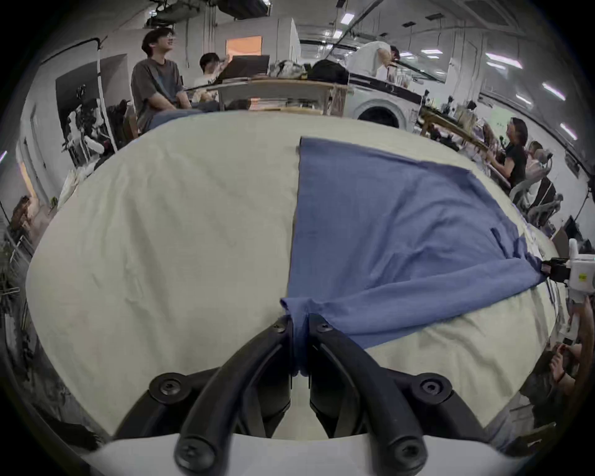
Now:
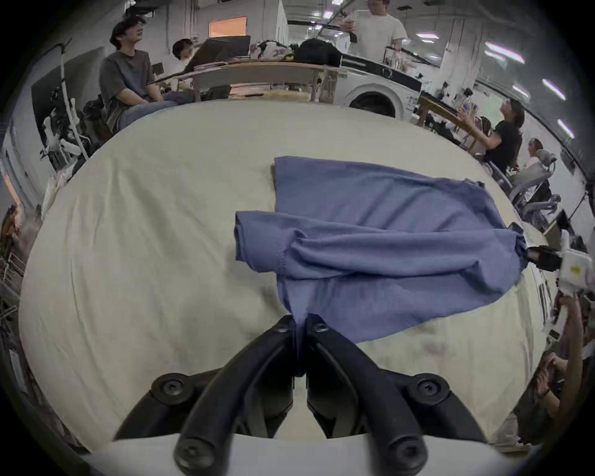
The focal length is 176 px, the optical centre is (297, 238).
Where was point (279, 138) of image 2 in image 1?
[300, 134]
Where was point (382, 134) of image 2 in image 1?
[383, 137]
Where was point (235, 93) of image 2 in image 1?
[254, 108]
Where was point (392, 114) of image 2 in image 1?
[397, 126]
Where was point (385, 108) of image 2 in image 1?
[390, 121]
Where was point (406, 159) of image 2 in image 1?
[401, 153]
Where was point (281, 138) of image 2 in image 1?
[301, 134]
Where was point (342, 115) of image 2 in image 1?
[349, 124]
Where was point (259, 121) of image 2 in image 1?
[283, 125]
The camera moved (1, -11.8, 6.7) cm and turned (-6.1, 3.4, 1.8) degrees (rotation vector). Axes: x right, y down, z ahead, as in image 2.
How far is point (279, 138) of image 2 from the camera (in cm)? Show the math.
In image 1: (300, 134)
Lens distortion: too large to triangulate
Estimated depth ≈ 32.4 cm
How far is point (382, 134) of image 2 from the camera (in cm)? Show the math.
In image 1: (383, 137)
Lens distortion: too large to triangulate
Estimated depth ≈ 44.4 cm
